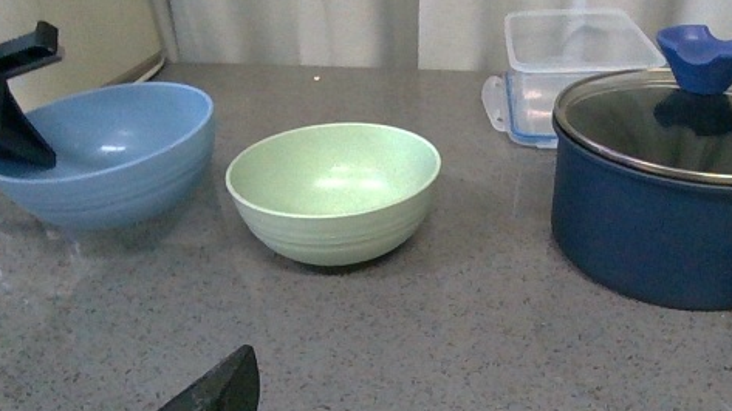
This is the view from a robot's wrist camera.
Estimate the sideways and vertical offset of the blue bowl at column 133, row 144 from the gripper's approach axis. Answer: You'd move 9.5 inches left and 4.1 inches down.
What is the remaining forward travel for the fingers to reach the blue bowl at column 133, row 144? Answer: About 13.4 inches.
